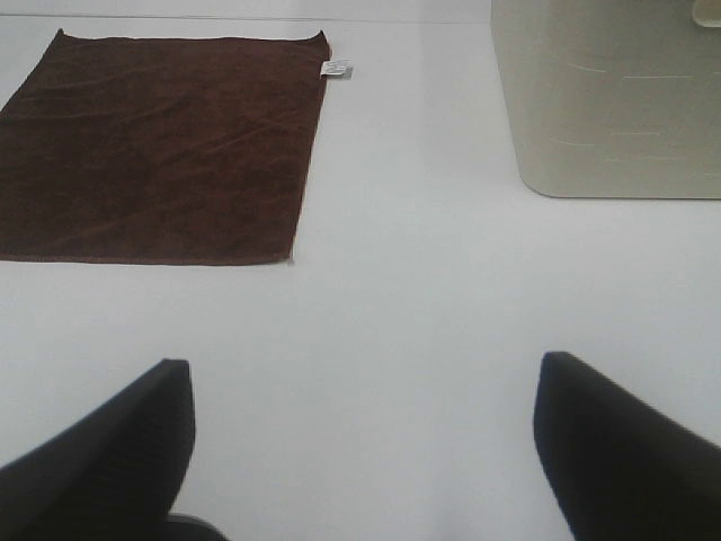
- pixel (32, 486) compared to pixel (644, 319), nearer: Pixel (32, 486)
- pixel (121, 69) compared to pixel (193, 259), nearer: Pixel (193, 259)
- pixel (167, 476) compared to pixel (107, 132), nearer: Pixel (167, 476)
